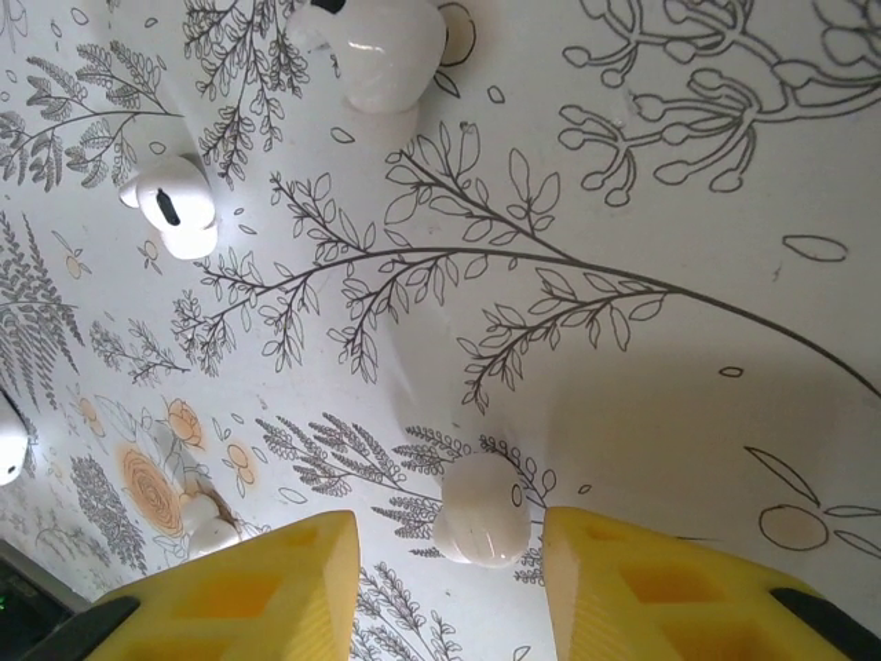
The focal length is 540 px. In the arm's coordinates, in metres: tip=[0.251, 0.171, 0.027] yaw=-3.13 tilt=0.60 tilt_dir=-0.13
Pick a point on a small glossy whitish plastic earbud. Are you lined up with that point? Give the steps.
Small glossy whitish plastic earbud: pixel (172, 192)
Where the gripper would land if lowered straight down: (463, 521)
Gap right in the picture ≈ -0.071 m
Gap up in the picture ≈ 0.055 m
Picture right, in the arm's axes = (cos(yaw), sin(yaw)) = (cos(-3.13), sin(-3.13)) = (-1.000, -0.012)
Picture up, in the arm's axes = (-sin(yaw), cos(yaw)) = (0.012, -1.000)
Move = gap right * picture right + gap up * picture up = -0.071 * (-1.000, -0.012) + 0.055 * (0.012, -1.000) = (0.072, -0.054) m
Goal = tip + move = (0.251, 0.171) + (0.072, -0.054) = (0.323, 0.117) m
Length of the move = sqrt(0.072^2 + (-0.054)^2) = 0.090 m
Lined up (within 0.02 m)? 0.090 >= 0.02, so no
